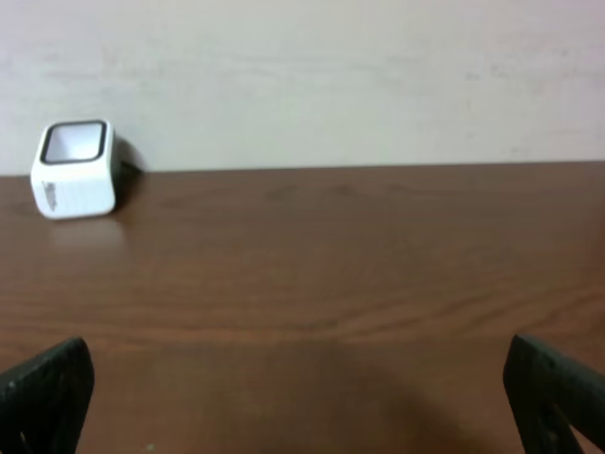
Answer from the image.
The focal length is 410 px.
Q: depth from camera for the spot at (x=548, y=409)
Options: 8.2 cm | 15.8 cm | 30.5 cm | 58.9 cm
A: 8.2 cm
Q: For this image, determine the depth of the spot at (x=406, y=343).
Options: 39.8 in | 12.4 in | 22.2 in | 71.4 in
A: 12.4 in
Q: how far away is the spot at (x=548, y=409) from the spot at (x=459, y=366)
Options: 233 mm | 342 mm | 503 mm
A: 233 mm
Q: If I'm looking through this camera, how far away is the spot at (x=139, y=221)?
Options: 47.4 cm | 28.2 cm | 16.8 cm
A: 47.4 cm
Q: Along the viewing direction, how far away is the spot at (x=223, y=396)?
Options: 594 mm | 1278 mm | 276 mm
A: 276 mm
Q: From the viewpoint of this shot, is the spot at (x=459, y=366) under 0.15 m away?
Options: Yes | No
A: No
